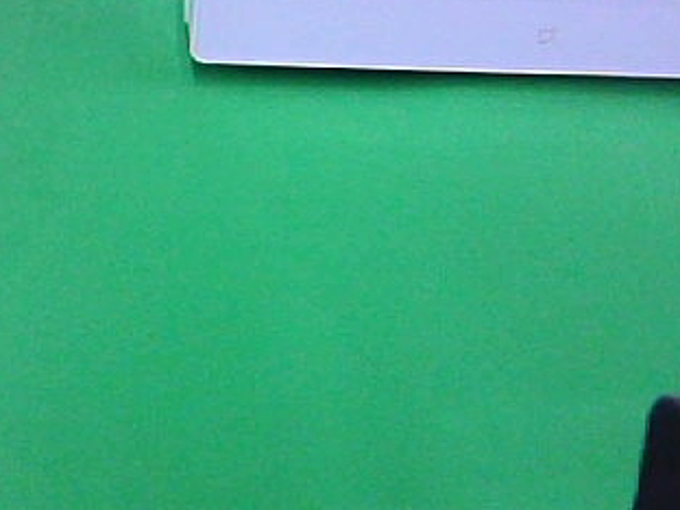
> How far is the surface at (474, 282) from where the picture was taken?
48.0 cm
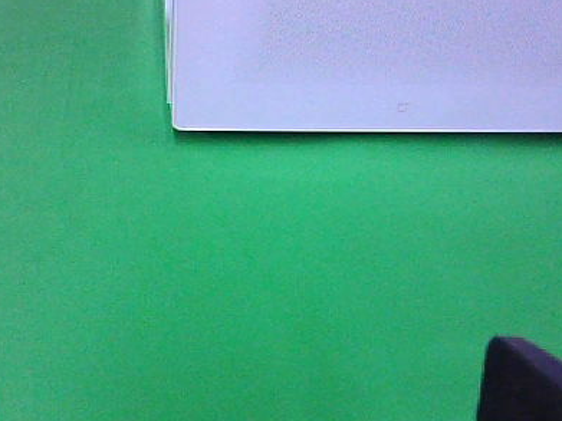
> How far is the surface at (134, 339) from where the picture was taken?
42.3 cm
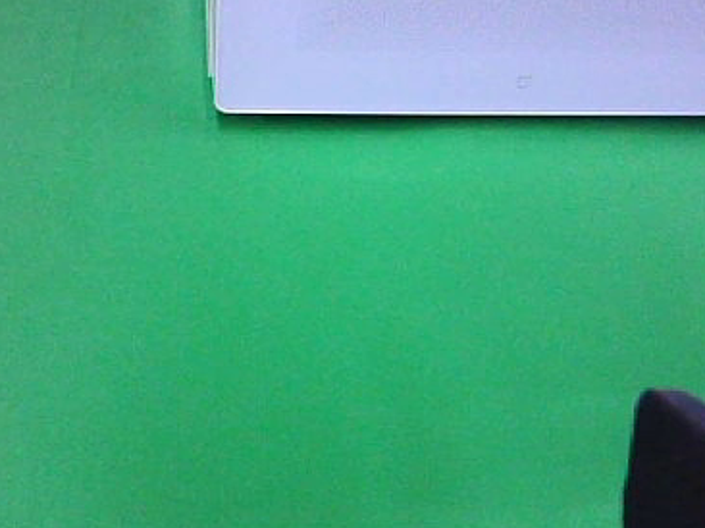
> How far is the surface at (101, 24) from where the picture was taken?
59.7 cm
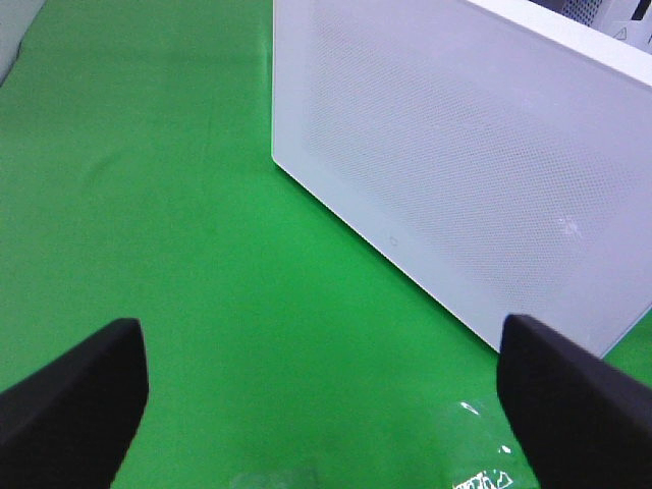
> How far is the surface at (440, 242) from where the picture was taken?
38.9 cm
